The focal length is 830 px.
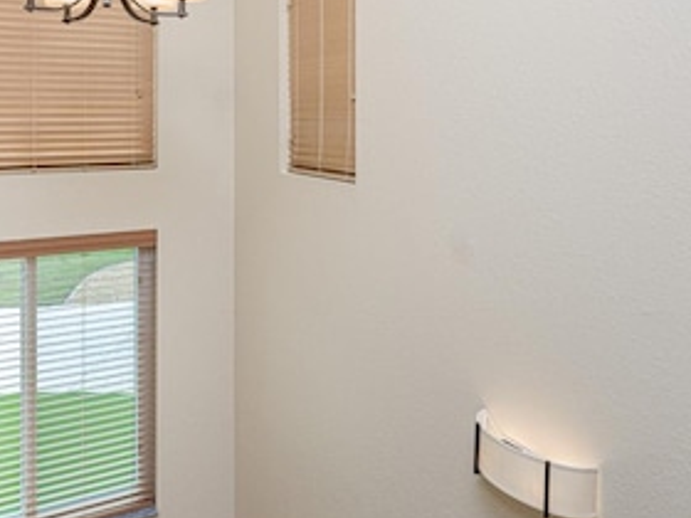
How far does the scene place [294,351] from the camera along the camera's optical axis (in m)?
3.56

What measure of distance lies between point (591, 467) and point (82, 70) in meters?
2.59

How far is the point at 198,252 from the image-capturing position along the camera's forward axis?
154 inches

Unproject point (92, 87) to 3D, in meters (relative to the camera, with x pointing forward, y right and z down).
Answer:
(3.57, -1.13, -0.77)

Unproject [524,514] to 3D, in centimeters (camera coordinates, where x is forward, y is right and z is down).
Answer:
(248, 49, 73)

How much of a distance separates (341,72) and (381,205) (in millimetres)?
588

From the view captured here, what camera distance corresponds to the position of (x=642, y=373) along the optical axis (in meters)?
2.13

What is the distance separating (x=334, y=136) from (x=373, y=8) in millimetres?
531

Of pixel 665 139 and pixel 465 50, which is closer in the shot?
pixel 665 139

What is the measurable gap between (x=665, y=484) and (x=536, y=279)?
0.60m

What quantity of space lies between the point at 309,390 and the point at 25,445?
1302 mm

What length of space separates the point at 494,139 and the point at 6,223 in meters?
2.05

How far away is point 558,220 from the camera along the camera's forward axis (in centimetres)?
233

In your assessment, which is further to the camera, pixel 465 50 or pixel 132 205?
pixel 132 205

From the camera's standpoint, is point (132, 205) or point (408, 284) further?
point (132, 205)

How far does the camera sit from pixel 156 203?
3.76 meters

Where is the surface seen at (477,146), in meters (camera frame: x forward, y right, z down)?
(2.56, 0.38, -0.34)

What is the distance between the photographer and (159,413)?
3847 millimetres

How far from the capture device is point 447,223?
2.68 metres

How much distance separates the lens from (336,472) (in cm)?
333

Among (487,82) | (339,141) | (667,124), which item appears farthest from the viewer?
(339,141)

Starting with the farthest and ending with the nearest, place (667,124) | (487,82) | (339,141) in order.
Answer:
1. (339,141)
2. (487,82)
3. (667,124)

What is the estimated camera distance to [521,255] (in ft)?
7.98
